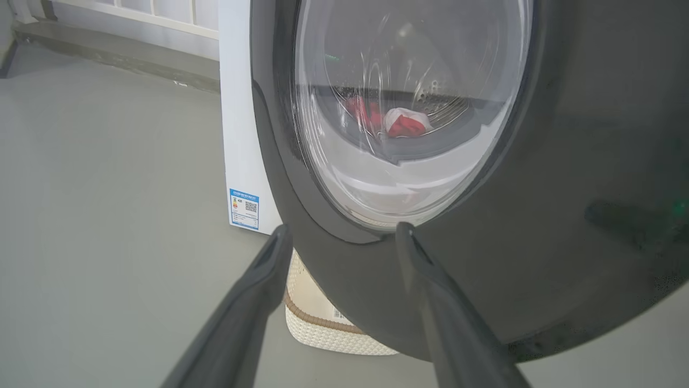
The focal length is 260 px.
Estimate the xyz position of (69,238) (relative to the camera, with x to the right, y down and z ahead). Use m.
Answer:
(-0.601, 0.062, 0.540)

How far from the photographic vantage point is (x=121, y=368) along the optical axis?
40.6 cm

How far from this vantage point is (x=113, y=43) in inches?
46.69

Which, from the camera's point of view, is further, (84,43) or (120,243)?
(84,43)

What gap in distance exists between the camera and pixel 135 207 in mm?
643

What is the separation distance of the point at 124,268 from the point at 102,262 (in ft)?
0.166

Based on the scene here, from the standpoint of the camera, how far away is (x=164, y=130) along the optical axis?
914 mm

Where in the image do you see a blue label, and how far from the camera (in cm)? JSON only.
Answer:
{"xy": [245, 209], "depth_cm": 60.8}

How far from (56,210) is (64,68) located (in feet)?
3.310

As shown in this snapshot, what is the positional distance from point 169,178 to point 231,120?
0.412m

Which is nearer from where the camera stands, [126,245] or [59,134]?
[126,245]

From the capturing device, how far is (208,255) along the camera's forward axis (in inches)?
23.51

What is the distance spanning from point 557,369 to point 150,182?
3.724 ft

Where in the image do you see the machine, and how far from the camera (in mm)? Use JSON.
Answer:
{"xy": [247, 154], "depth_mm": 515}

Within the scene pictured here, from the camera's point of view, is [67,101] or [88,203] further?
[67,101]

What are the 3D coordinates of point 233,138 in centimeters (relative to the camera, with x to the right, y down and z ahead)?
(-21.4, -13.5, 49.6)

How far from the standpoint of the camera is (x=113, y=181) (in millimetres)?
687

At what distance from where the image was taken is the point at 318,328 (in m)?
0.409

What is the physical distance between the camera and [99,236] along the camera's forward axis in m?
0.562
